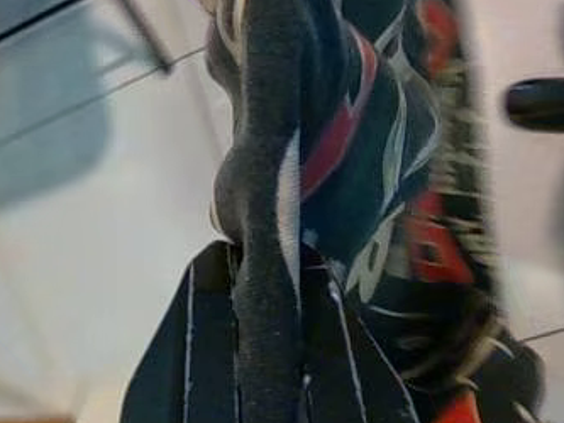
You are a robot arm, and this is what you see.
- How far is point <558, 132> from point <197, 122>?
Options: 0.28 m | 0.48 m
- 0.48 m
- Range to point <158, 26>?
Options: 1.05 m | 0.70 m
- 1.05 m
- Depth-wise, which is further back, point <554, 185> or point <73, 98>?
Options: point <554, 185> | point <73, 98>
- point <73, 98>
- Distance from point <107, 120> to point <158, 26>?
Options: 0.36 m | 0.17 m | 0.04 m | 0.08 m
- 0.17 m
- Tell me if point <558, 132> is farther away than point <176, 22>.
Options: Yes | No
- No
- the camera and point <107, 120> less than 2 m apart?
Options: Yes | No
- Yes
